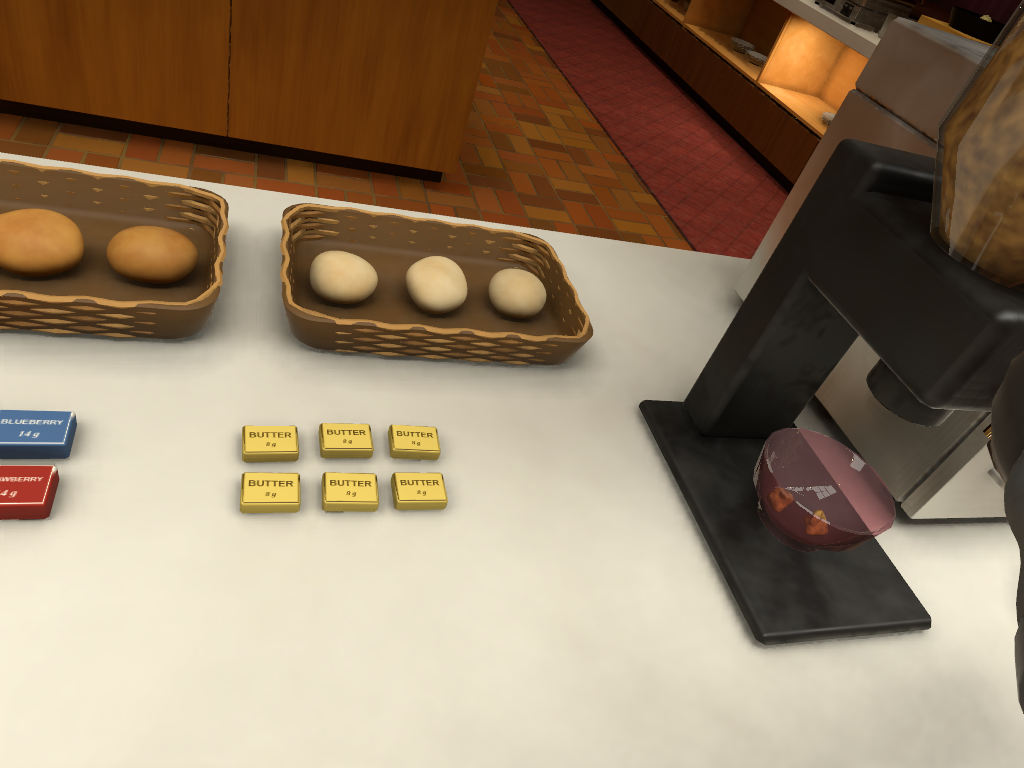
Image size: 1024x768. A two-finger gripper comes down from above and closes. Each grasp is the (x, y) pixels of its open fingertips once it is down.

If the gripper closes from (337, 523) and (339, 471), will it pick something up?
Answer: Yes

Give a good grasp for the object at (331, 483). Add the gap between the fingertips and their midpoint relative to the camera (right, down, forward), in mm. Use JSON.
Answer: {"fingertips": [[347, 469], [350, 524]], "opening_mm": 51, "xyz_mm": [-121, 83, 521]}

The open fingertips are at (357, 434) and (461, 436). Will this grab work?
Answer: No

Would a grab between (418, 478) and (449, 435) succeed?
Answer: No

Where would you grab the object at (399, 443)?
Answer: [[409, 423], [416, 470]]

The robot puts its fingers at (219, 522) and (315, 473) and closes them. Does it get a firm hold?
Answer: Yes

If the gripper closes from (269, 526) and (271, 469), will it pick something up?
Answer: Yes

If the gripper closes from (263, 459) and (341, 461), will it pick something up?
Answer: No

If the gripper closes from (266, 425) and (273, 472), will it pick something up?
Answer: Yes

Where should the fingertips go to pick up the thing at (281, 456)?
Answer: [[229, 445], [308, 449]]

